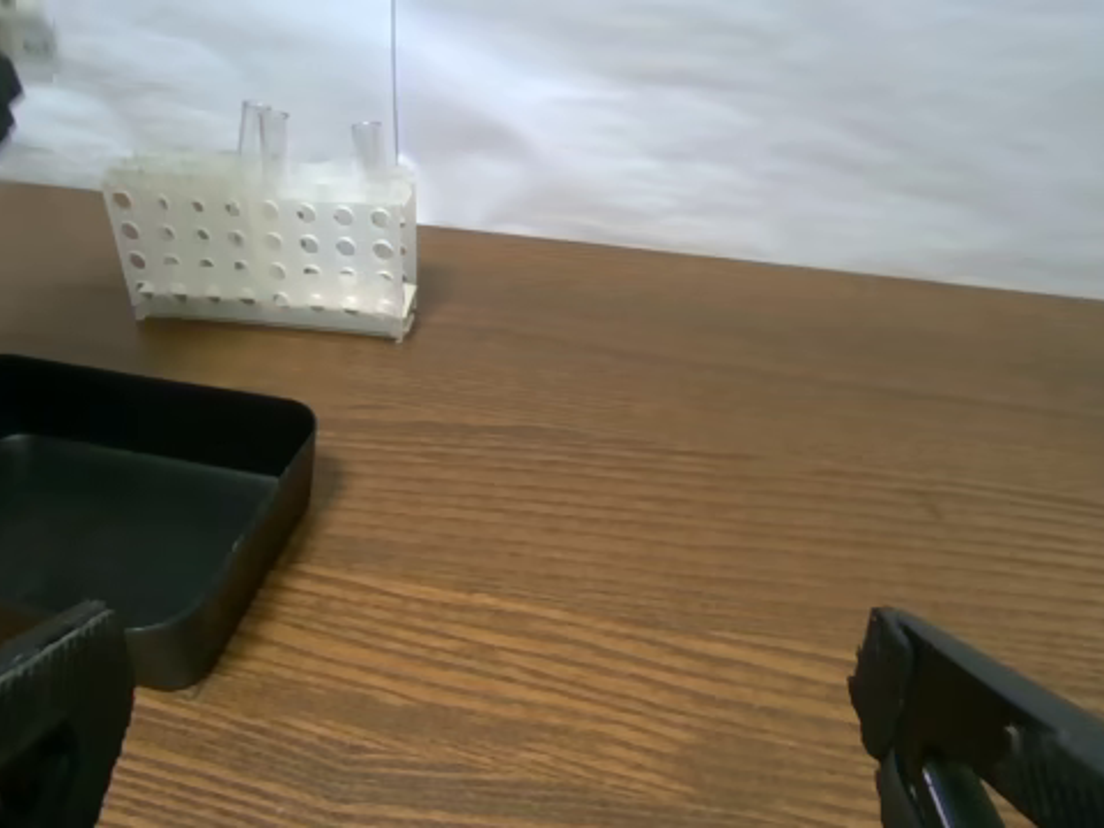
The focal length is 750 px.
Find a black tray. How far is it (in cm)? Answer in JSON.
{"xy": [109, 486], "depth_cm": 35.0}
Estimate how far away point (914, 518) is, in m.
0.357
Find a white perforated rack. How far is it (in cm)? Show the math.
Location: (261, 242)
Opposite edges: (109, 206), (414, 230)
Size in pixels = sqrt((414 - 109)^2 + (230 - 206)^2) = 306 px
Physical size: about 17.8 cm
Distance = focal length * physical size / size in pixels = 750 * 17.8 / 306 = 43.6 cm
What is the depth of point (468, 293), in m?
0.527
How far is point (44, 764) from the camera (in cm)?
8.4
